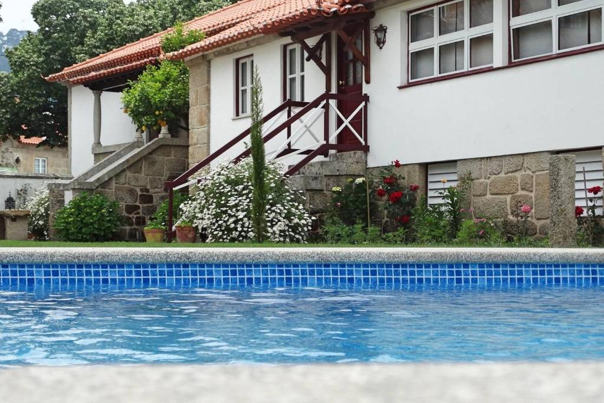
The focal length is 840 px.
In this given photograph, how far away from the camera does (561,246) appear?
1011 centimetres

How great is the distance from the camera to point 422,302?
22.6 ft

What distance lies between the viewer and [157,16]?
3092 cm

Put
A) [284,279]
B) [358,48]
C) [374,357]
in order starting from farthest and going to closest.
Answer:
[358,48], [284,279], [374,357]

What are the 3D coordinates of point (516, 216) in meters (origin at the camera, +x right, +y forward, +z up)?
(3.06, 11.95, -0.21)

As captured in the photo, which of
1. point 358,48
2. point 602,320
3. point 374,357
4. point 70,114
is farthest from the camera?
point 70,114

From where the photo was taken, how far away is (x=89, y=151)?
81.9 feet

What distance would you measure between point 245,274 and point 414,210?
17.3 feet

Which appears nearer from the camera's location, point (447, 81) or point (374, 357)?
point (374, 357)

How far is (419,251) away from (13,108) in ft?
91.9

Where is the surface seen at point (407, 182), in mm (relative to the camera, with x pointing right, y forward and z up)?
(1760, 13922, 314)

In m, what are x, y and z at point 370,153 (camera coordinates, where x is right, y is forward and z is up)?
(1.19, 14.65, 0.84)

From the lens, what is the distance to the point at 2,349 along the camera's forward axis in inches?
181

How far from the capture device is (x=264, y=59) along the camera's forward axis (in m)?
17.3

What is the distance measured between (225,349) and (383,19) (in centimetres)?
1087

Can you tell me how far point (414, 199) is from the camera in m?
13.5

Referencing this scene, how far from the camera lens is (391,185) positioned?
13.7 m

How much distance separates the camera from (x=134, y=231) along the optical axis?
1841 centimetres

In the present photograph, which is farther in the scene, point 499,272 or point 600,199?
point 600,199

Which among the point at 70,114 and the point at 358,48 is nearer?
the point at 358,48

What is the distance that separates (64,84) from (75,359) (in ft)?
74.4

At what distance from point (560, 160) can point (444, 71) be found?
13.5 ft

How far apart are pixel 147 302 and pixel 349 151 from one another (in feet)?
26.9
